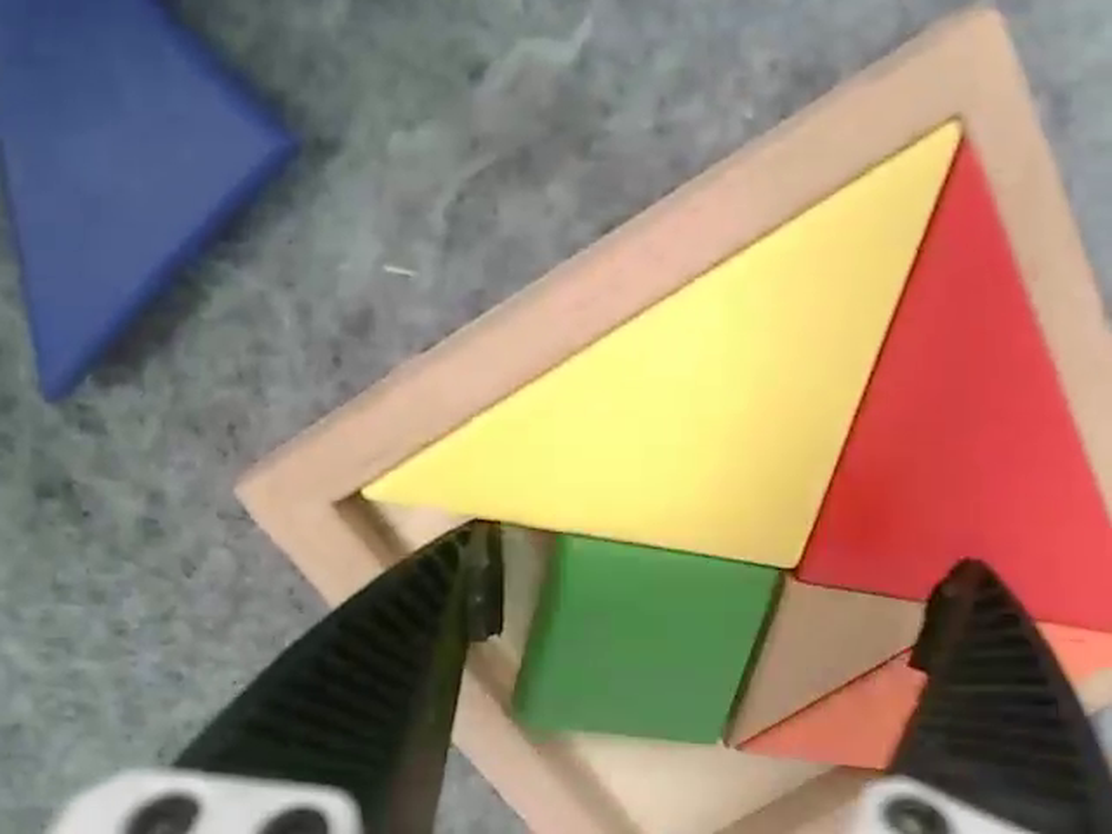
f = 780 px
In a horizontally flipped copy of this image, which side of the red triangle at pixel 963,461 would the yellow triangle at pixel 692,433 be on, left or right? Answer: right
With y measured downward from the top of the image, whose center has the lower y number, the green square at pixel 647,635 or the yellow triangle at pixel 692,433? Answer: the yellow triangle
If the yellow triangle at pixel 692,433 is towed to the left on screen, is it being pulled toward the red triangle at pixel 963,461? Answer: no
